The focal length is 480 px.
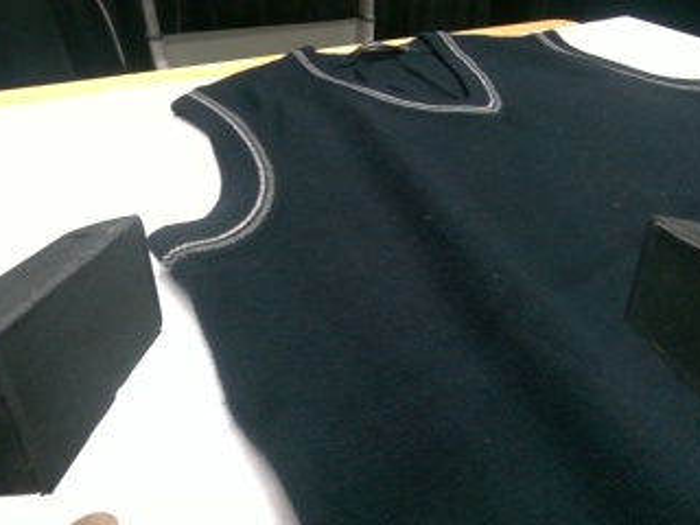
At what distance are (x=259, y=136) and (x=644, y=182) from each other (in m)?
0.23

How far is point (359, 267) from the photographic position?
0.682ft

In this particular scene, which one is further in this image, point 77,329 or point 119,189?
point 119,189

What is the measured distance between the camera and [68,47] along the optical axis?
54.21 inches

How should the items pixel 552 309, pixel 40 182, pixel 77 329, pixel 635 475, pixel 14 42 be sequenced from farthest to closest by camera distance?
1. pixel 14 42
2. pixel 40 182
3. pixel 552 309
4. pixel 635 475
5. pixel 77 329

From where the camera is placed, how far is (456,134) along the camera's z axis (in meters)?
0.32

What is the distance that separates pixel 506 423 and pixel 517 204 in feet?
0.45

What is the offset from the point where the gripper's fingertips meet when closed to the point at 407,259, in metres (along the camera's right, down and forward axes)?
(0.017, 0.003, 0.105)

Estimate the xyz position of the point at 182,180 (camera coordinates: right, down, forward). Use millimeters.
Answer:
(-93, -46, 267)

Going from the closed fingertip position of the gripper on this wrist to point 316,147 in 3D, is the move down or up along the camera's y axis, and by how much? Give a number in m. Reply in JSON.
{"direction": "up", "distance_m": 0.067}

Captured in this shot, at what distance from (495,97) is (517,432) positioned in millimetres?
293

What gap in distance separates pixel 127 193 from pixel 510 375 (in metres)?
0.21

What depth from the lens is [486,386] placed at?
0.529 ft

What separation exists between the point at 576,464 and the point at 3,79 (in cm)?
180.7

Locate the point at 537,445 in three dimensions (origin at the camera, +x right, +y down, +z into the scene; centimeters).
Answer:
(5.8, 5.7, 14.5)

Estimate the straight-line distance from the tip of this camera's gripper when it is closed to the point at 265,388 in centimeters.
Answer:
8.1

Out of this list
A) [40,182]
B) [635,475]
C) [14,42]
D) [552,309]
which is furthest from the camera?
[14,42]

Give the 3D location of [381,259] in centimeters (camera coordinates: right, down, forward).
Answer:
(1.4, -0.1, 21.2)

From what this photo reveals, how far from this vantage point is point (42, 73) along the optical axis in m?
1.41

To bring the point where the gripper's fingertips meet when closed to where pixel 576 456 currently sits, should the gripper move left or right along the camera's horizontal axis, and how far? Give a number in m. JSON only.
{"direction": "right", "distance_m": 0.060}

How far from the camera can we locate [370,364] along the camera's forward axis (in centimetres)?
16.7

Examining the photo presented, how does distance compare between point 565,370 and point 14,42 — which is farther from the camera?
point 14,42

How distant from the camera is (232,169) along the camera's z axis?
274mm

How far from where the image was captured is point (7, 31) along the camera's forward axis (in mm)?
1344

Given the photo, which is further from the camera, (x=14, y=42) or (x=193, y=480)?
(x=14, y=42)

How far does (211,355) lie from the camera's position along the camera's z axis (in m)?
0.17

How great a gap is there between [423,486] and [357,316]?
0.07 m
